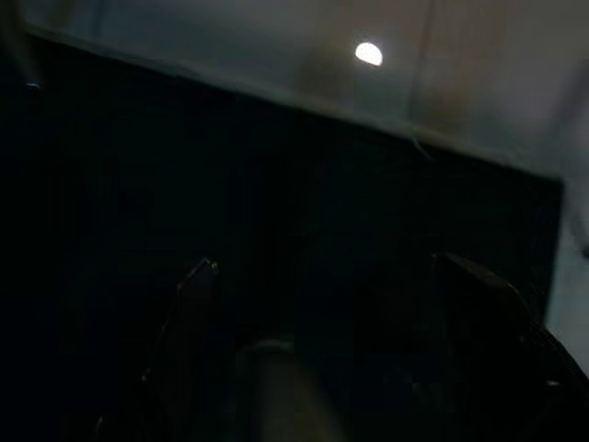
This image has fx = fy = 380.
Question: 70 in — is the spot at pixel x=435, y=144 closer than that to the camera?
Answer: yes

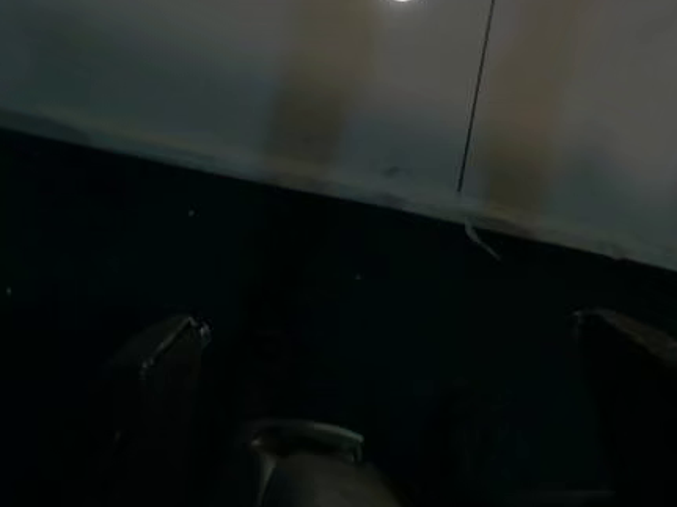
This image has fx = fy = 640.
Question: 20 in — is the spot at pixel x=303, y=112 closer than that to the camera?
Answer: no

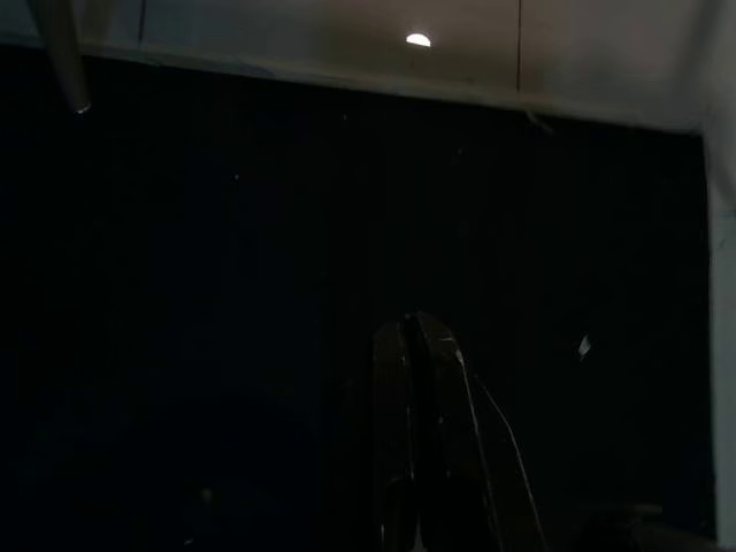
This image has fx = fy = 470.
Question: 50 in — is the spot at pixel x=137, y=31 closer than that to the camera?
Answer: yes

